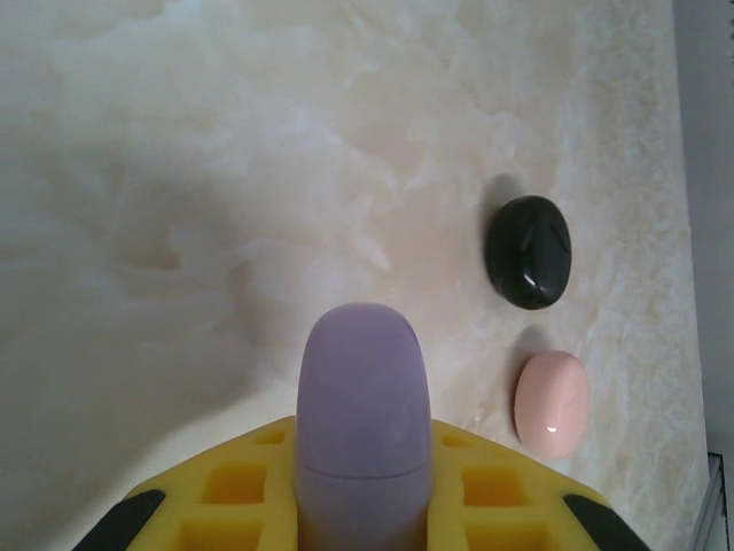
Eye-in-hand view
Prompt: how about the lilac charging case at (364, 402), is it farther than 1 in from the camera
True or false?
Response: True.

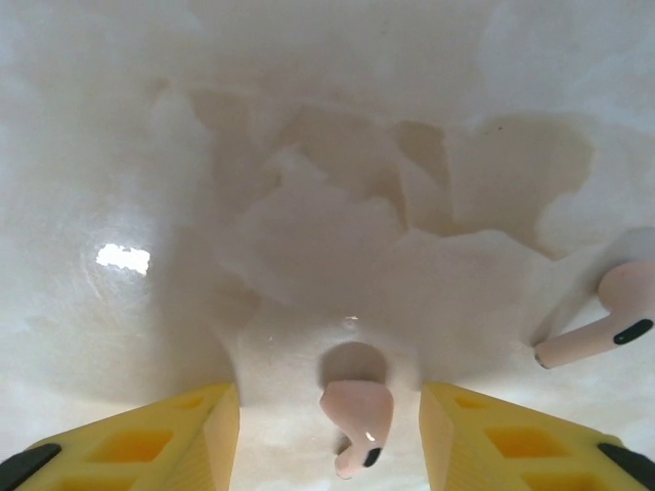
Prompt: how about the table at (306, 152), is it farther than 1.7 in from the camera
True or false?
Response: True.

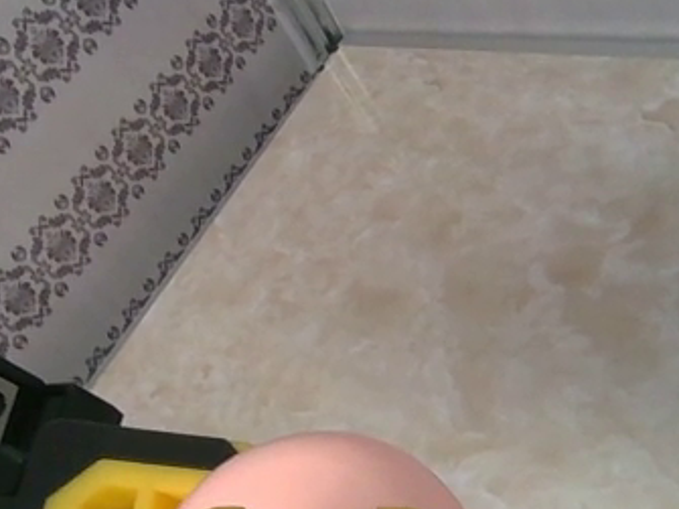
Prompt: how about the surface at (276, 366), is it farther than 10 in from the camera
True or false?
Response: True.

